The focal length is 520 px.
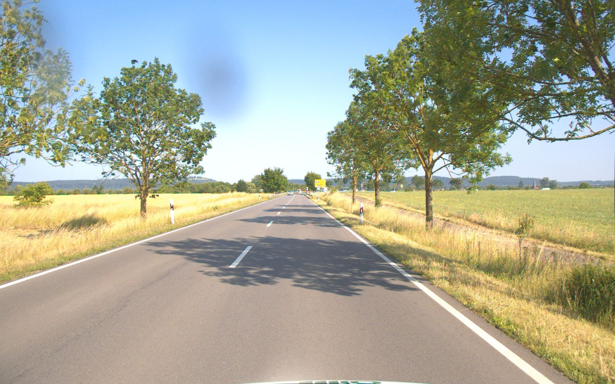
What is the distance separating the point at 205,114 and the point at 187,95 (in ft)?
4.94

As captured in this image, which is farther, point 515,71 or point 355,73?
point 355,73

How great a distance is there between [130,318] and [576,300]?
693 centimetres

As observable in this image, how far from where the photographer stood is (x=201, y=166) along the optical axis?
2758cm

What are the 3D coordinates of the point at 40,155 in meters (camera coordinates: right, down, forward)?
(-6.55, -0.76, 12.45)

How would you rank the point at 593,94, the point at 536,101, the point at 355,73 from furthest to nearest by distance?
the point at 355,73 → the point at 536,101 → the point at 593,94

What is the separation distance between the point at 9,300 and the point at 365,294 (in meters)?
5.01

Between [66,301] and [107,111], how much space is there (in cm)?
2098

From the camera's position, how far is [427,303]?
23.4 feet

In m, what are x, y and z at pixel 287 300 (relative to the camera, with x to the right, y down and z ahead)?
(-0.35, 1.50, 7.31)

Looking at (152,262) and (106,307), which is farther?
(152,262)

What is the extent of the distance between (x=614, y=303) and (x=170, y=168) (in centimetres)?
2621

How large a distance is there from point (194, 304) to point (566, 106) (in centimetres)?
642

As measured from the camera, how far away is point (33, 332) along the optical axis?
5.54 metres

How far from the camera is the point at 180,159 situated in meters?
28.8

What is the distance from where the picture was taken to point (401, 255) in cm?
1227

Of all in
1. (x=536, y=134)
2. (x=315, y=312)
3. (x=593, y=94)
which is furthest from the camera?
(x=536, y=134)

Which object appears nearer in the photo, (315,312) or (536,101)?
(315,312)

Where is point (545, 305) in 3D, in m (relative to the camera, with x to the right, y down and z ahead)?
(3.66, 1.73, 8.10)

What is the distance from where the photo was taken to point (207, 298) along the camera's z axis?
7362 mm

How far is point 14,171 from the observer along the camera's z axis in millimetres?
11753

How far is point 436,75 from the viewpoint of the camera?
862 centimetres

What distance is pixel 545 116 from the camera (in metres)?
7.74
